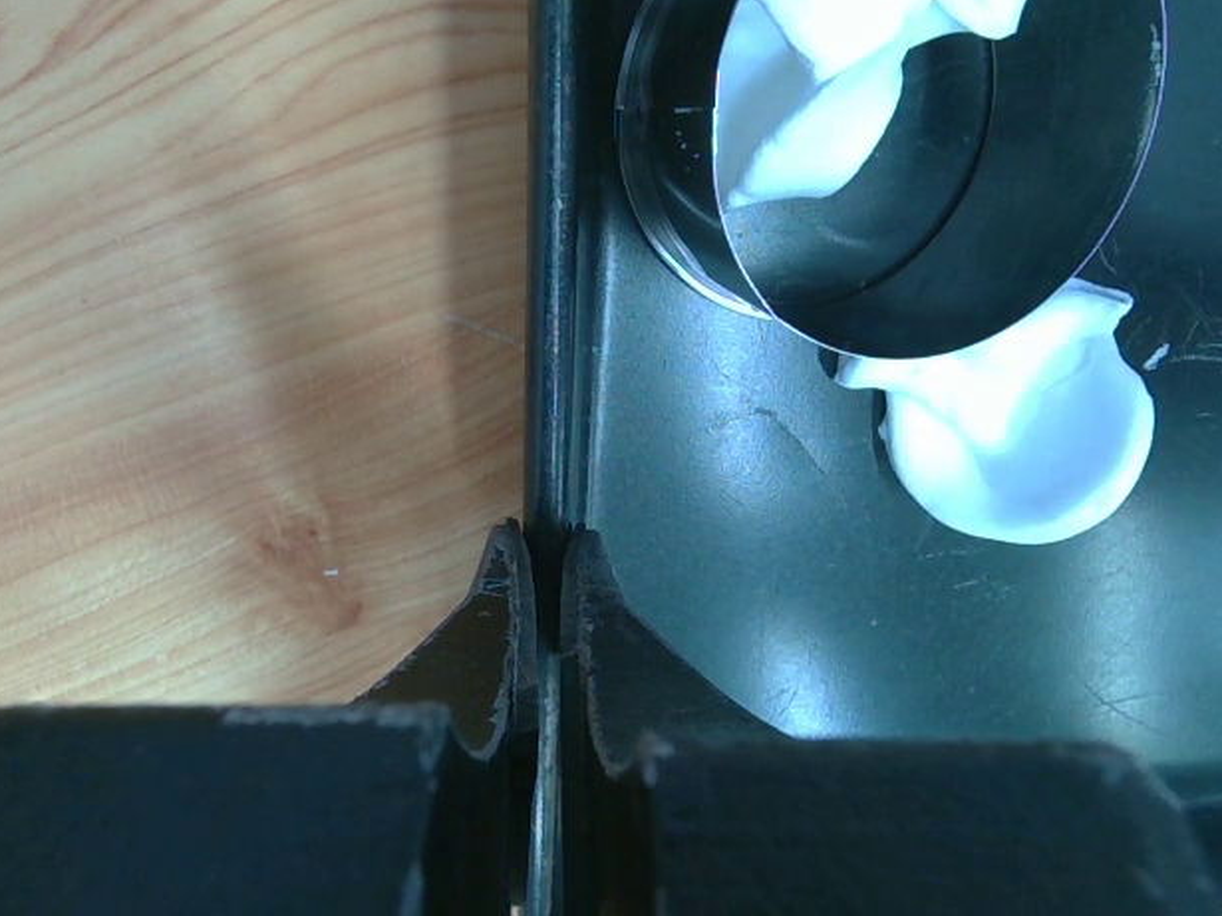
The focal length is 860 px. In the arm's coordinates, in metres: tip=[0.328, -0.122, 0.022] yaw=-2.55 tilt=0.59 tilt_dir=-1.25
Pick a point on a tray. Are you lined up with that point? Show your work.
Tray: pixel (1149, 636)
Spot straight below the gripper: (540, 517)
Offset right in the picture ≈ 0.146 m
Offset up in the picture ≈ -0.040 m
Picture right, in the arm's axes = (cos(yaw), sin(yaw)) = (cos(-2.55), sin(-2.55)) = (-0.830, -0.558)
Picture up, in the arm's axes = (-sin(yaw), cos(yaw)) = (0.558, -0.830)
Move = offset right × picture right + offset up × picture up = 0.146 × (-0.830, -0.558) + (-0.040) × (0.558, -0.830) = (-0.143, -0.048) m
New position = tip + move = (0.328, -0.122) + (-0.143, -0.048) = (0.185, -0.170) m
Length of the move = √((-0.143)² + (-0.048)²) = 0.151 m
Lined up (within 0.02 m)? 0.151 ≥ 0.02, so no
